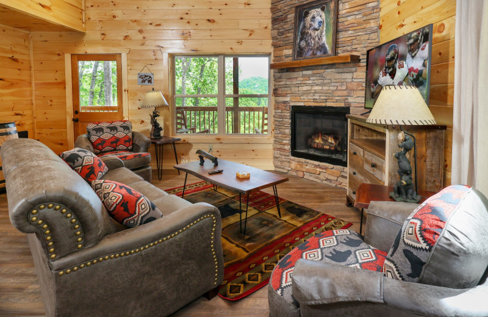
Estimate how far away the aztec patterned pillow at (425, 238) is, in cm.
110.2
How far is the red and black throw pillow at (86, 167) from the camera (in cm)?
254.3
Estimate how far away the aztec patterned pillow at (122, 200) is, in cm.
172.3
